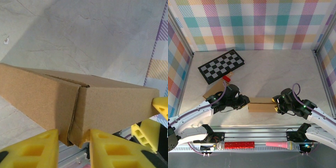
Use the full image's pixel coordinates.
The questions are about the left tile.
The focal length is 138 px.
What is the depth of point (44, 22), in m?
0.204
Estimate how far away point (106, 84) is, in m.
0.124
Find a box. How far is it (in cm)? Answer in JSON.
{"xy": [67, 98], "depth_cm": 9.2}
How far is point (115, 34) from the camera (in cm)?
34.8
